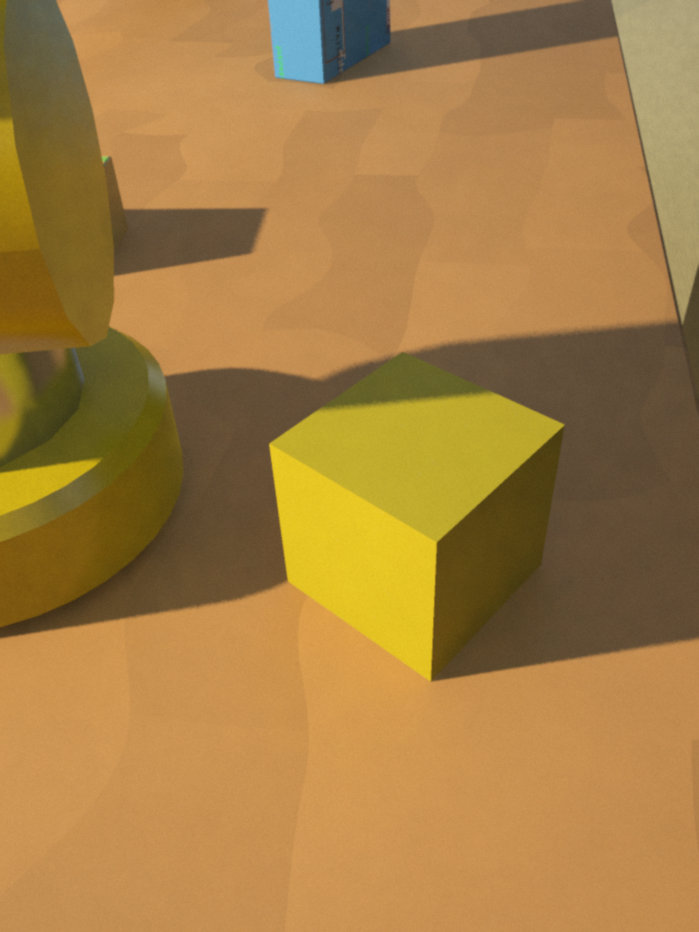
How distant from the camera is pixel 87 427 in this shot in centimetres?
21.2

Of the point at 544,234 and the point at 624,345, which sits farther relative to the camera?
the point at 544,234

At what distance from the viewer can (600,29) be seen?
0.586 m

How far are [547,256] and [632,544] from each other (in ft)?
0.530

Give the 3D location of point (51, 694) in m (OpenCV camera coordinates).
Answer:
(-0.069, 0.053, 0.193)

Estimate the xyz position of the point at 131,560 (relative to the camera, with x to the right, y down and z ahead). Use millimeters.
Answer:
(-57, 25, 218)

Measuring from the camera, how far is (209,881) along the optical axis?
160 millimetres

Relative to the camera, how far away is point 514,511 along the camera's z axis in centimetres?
18.6

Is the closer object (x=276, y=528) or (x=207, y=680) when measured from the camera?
(x=207, y=680)

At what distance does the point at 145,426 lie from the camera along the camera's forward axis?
0.214 m

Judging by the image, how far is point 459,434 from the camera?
0.607 feet

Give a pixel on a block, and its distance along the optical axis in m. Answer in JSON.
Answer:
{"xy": [416, 506], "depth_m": 0.168}

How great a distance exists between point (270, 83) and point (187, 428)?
34.7cm

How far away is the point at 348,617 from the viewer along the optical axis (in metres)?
0.204

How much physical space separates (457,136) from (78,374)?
0.985ft

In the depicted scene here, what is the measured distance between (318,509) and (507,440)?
45mm

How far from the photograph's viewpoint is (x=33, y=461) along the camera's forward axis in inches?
7.96

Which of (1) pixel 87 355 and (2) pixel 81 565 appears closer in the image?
(2) pixel 81 565
